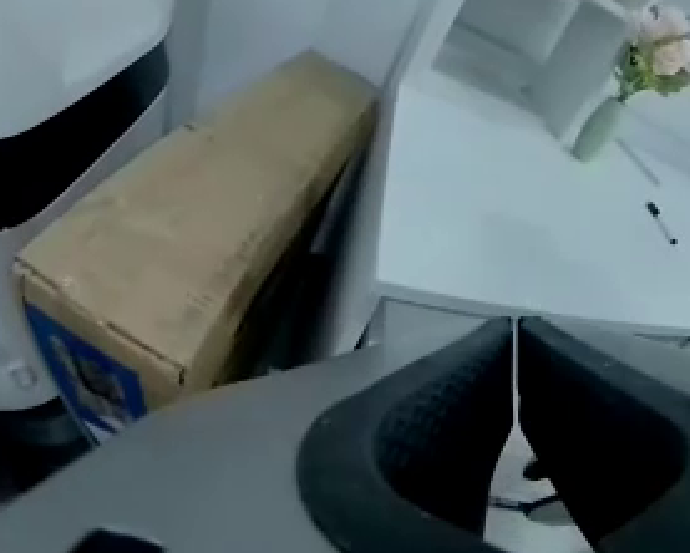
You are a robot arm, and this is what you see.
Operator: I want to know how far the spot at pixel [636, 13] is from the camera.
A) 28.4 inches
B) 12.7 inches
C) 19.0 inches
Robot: B
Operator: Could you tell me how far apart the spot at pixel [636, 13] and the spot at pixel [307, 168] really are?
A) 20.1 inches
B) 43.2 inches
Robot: A
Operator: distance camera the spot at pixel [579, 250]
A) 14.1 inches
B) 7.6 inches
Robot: A
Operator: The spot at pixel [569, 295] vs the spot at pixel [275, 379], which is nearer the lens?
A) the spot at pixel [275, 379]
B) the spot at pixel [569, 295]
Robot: A
